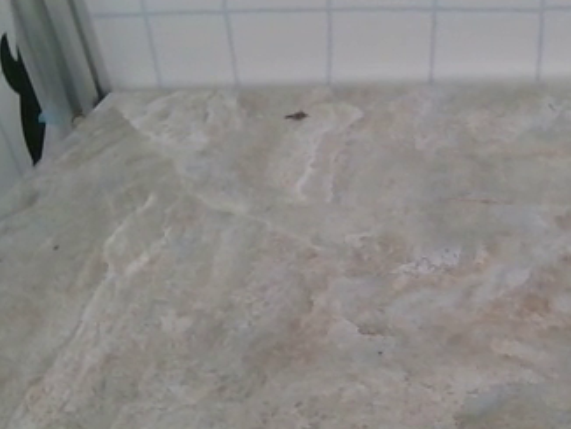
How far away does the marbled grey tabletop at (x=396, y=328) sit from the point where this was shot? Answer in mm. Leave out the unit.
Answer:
266
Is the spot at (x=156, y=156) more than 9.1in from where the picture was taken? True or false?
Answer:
true
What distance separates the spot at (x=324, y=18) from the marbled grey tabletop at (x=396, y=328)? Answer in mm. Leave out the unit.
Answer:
287
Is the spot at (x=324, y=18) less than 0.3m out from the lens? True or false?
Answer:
false
